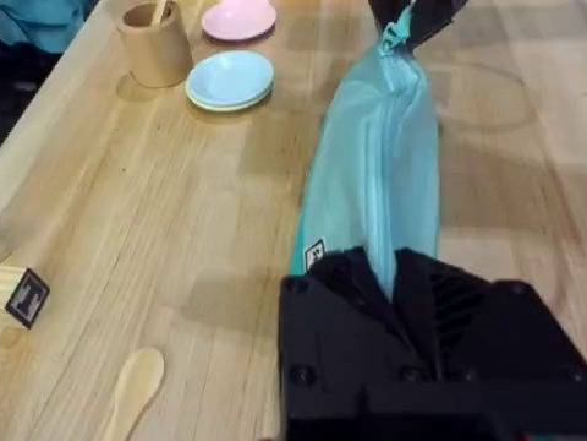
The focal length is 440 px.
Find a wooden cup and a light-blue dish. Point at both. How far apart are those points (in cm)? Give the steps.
Wooden cup: pixel (155, 45), depth ≈ 39.1 cm
Light-blue dish: pixel (230, 80), depth ≈ 40.7 cm
Difference across the image ≈ 6.9 cm
Depth difference = 40.7 - 39.1 = 1.6 cm
Straight-line distance = √(difference across the image² + depth difference²) = √(6.9² + 1.6²) = 7.1 cm
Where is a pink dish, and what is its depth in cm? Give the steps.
Location: (240, 18)
Edges: (201, 21), (275, 21)
Size in the image = 275 - 201 = 74 px
Real size ≈ 7.9 cm
Depth = focal length · real size / size in the image = 440 · 7.9 / 74 = 47.0 cm
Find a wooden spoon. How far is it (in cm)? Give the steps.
Location: (135, 386)
Edges: (115, 387), (148, 404)
Size in the image = √((148 - 115)² + (404 - 387)²) = 37 px
Real size ≈ 2.2 cm
Depth = focal length · real size / size in the image = 440 · 2.2 / 37 = 26.2 cm
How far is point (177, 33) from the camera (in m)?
0.400
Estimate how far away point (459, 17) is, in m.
0.456
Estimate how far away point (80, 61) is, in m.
0.463
